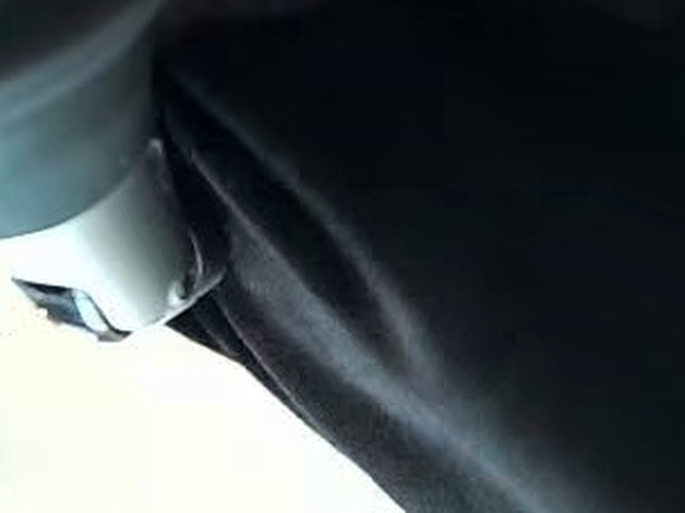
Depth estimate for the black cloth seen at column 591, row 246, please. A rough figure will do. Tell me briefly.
About 8 cm.
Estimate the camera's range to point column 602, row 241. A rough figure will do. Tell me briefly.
Its depth is about 8 cm.
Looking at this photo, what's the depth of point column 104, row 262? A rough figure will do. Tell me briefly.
10 cm, roughly.
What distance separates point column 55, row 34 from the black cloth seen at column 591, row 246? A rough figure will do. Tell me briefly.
Looks like 6 cm.
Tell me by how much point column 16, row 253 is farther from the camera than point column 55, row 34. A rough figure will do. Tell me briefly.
It's 3 cm deeper.
